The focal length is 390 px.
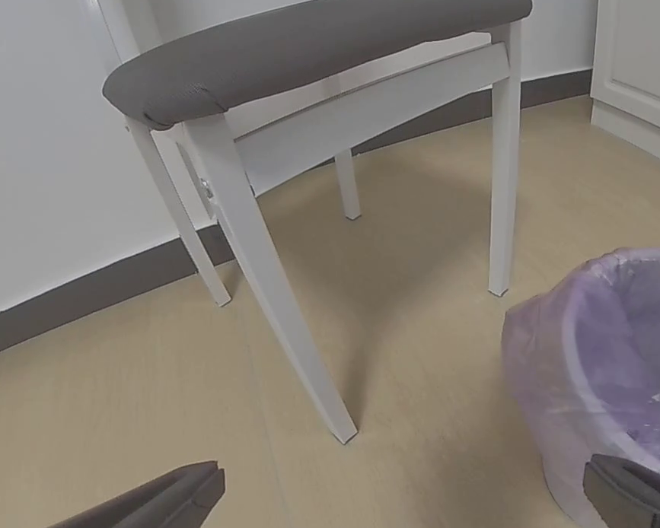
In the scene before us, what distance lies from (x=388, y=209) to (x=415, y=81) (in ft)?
1.78

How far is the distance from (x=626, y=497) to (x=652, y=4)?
3.529ft

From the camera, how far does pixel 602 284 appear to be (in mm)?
278

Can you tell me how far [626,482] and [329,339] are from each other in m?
0.56

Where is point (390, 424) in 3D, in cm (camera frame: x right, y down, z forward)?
(7.4, 20.6, 48.0)

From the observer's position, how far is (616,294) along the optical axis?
0.28m

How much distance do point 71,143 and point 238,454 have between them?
1.903 feet

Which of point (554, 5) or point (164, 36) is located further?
point (554, 5)

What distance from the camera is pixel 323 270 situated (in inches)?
29.09

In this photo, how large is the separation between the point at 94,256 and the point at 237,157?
2.163 ft

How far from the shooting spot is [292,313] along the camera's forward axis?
32.7 centimetres

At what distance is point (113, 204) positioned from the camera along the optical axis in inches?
27.77

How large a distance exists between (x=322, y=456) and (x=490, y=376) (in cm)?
24.6

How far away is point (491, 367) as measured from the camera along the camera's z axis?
0.50m

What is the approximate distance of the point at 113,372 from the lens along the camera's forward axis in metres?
0.67

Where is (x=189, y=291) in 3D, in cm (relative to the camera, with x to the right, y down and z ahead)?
(-28.3, 5.5, 78.7)

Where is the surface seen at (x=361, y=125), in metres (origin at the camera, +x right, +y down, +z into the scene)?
(0.022, -0.106, 0.293)

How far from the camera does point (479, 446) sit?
0.42 metres

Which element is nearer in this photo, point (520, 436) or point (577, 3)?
point (520, 436)

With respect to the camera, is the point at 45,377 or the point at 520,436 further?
the point at 45,377

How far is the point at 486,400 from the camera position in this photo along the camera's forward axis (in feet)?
1.53

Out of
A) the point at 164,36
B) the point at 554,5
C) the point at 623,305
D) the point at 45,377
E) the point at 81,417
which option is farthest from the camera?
the point at 554,5

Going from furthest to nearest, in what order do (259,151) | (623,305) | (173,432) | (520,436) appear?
(173,432), (520,436), (623,305), (259,151)
